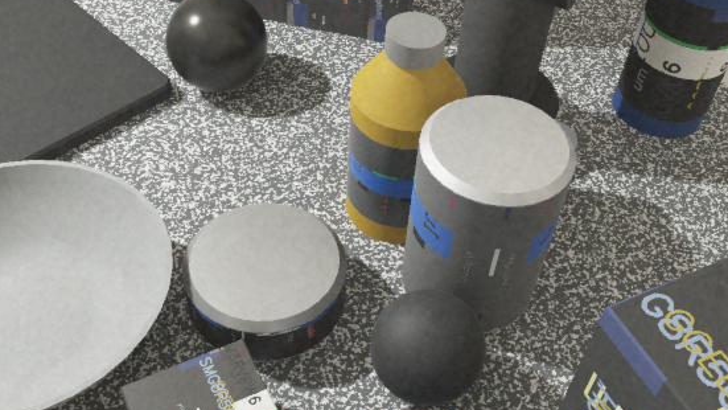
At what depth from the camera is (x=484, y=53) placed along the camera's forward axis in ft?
1.571

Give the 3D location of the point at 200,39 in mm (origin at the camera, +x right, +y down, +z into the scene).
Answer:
(-102, -103, 515)

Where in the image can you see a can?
(486, 204)

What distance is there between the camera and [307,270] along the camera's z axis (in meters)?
0.422

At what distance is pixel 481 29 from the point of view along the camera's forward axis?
47.0cm

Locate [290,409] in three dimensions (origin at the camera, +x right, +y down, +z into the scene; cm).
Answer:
(-3.7, 10.1, 40.8)

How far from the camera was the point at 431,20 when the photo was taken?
0.412m

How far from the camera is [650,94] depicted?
53.6cm

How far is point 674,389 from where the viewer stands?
0.696 ft

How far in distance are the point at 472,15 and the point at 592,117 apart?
0.143 metres

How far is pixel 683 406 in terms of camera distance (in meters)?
0.209

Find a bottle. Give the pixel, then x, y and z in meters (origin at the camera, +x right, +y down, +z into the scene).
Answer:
[698, 11], at (0.197, -0.114, 0.483)

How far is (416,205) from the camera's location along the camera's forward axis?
0.403 metres
